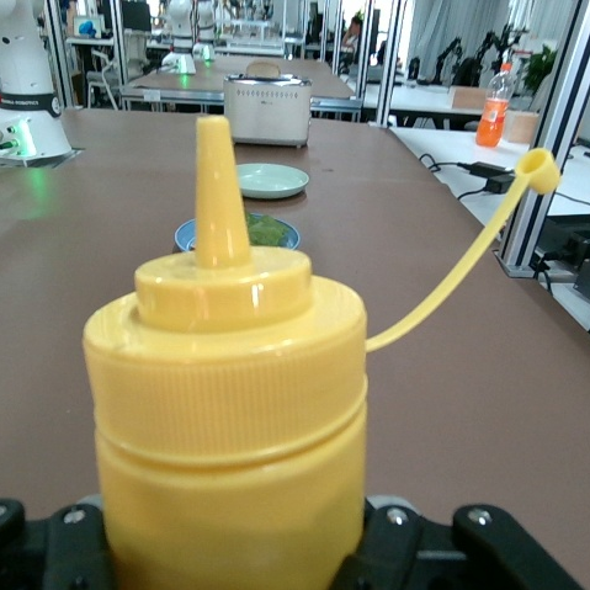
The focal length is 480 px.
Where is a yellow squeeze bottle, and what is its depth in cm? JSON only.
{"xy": [227, 368], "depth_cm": 7.8}
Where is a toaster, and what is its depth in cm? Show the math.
Position in the image: (267, 110)
Edge pixels: (225, 109), (310, 111)
Size in pixels = sqrt((310 - 225)^2 + (111 - 109)^2) = 85 px
Actual size ≈ 23.9 cm
Depth = focal length * actual size / size in pixels = 480 * 23.9 / 85 = 135.0 cm
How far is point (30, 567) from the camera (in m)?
0.10
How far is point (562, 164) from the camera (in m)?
0.69
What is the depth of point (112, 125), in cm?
153.5
